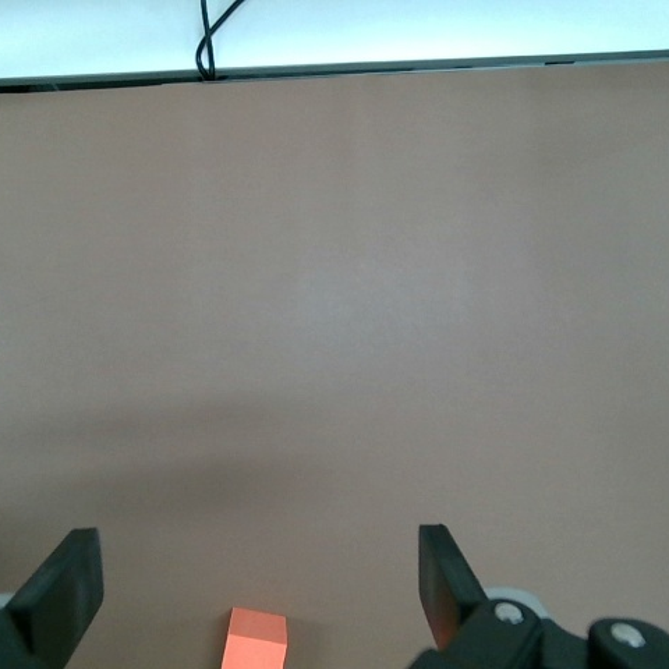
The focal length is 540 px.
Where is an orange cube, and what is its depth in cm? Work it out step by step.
Position in the image: (255, 640)
Edge pixels: (226, 638), (286, 638)
Apparent size = 286 - 226 = 60 px
Physical size: about 6.3 cm
Distance from the camera = focal length * physical size / apparent size = 540 * 6.3 / 60 = 56.7 cm
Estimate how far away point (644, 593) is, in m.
0.617
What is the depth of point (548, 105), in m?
0.624
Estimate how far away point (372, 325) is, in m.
0.617
